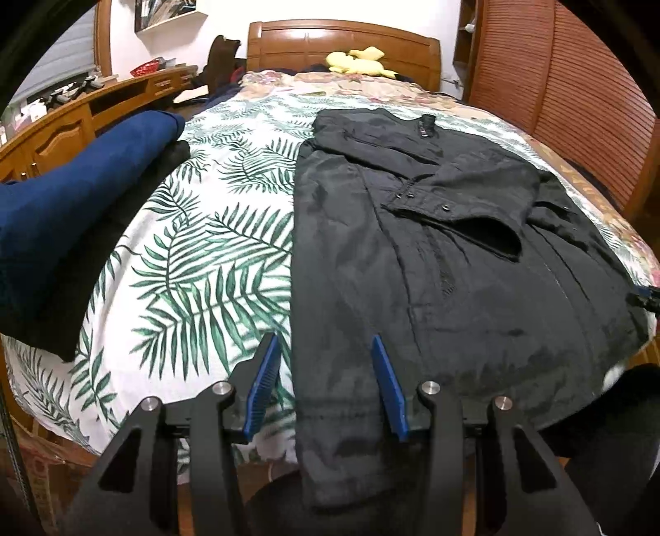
Range to the spot at pixel [154, 163] in cm? Answer: 22.8 centimeters.
how much further is the spot at pixel [242, 72] than the spot at pixel [162, 274] from the cam
(Unit: cm) Answer: 100.9 centimeters.
What is the distance between the camera and the spot at pixel [149, 143] in cm? Answer: 20.4 centimeters.
Could you tell me how far apart the spot at pixel [337, 156] and the spot at pixel [162, 274] really are in cm? Answer: 24.9 centimeters.
